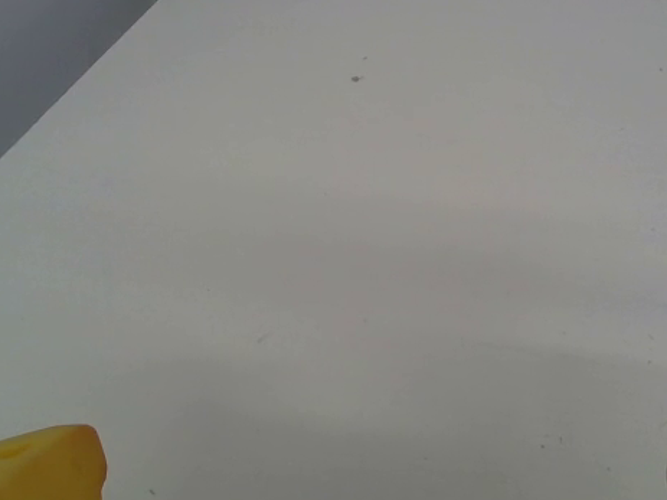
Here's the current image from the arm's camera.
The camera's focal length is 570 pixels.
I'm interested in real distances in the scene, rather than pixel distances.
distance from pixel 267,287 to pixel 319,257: 22 millimetres
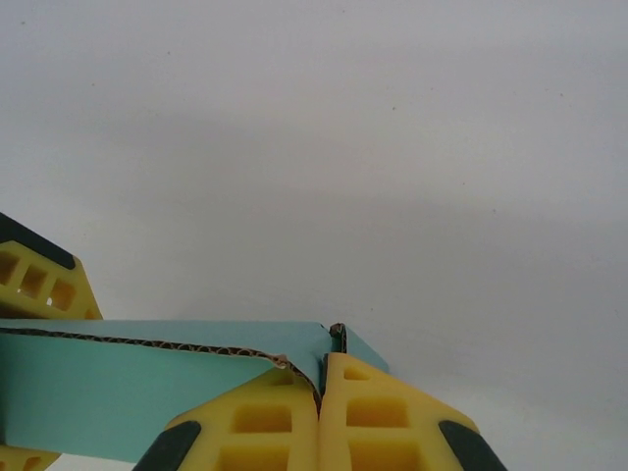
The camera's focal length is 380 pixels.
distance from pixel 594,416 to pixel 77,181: 376 millimetres
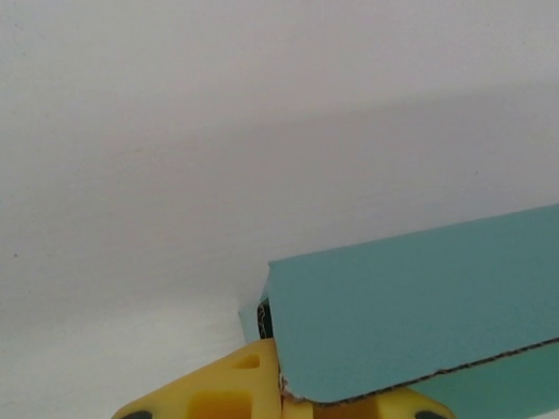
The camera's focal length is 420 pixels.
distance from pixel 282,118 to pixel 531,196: 140 millimetres
